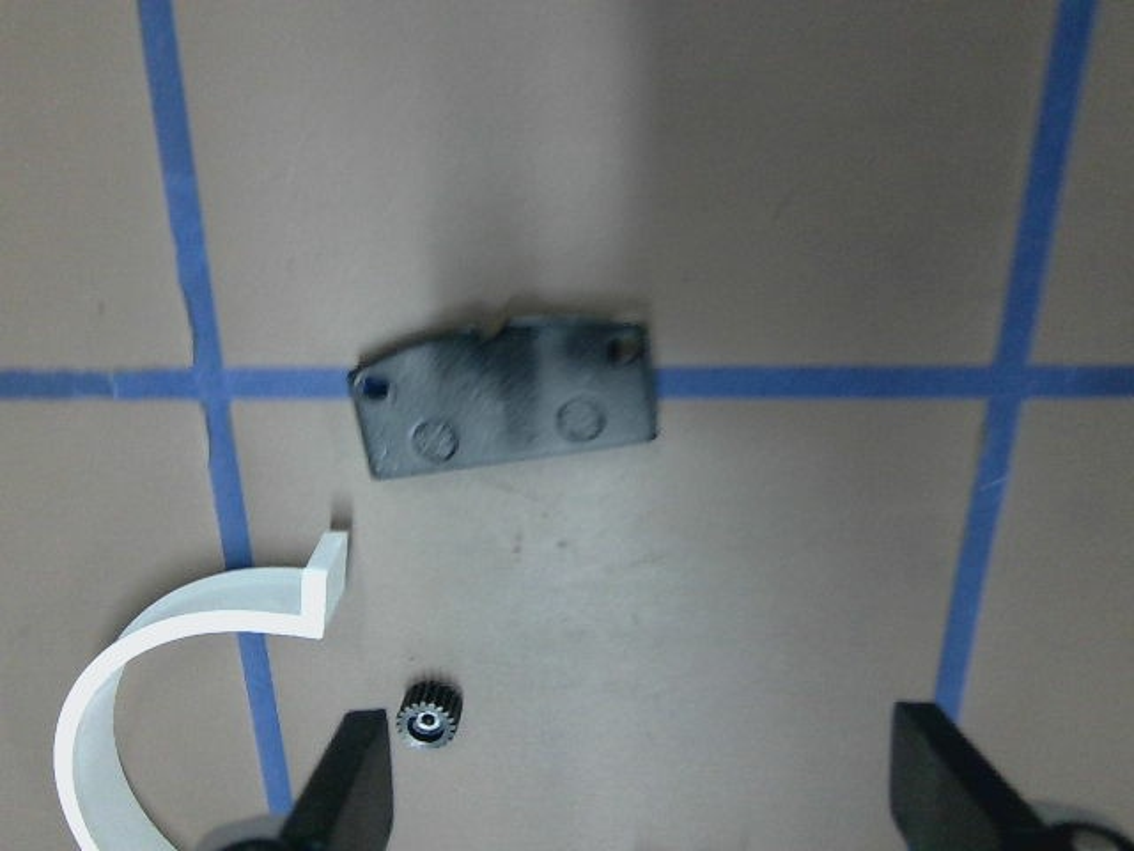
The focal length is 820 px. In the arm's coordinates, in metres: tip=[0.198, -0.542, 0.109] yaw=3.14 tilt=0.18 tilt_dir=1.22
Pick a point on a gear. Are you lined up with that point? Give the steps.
Gear: at (429, 717)
Where the gripper would land: (632, 514)
Gap right in the image ≈ -0.072 m
Gap up in the image ≈ -0.076 m
Image right, in the arm's axes = (cos(yaw), sin(yaw)) = (cos(3.14), sin(3.14)) = (-1.000, 0.002)
Image up, in the arm's axes = (-sin(yaw), cos(yaw)) = (-0.002, -1.000)
Move = gap right × image right + gap up × image up = -0.072 × (-1.000, 0.002) + (-0.076) × (-0.002, -1.000) = (0.072, 0.076) m
New position = tip + move = (0.198, -0.542) + (0.072, 0.076) = (0.270, -0.466) m
Distance to move = √(0.072² + 0.076²) = 0.105 m
Lined up (within 0.02 m)? 0.105 ≥ 0.02, so no
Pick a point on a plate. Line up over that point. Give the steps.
Plate: at (505, 396)
Where the gripper would land: (632, 514)
Gap right in the image ≈ -0.037 m
Gap up in the image ≈ 0.043 m
Image right, in the arm's axes = (cos(yaw), sin(yaw)) = (cos(3.14), sin(3.14)) = (-1.000, 0.002)
Image up, in the arm's axes = (-sin(yaw), cos(yaw)) = (-0.002, -1.000)
Move = gap right × image right + gap up × image up = -0.037 × (-1.000, 0.002) + 0.043 × (-0.002, -1.000) = (0.037, -0.043) m
New position = tip + move = (0.198, -0.542) + (0.037, -0.043) = (0.235, -0.585) m
Distance to move = √(0.037² + (-0.043)²) = 0.057 m
Already lined up (within 0.02 m)? 0.057 ≥ 0.02, so no
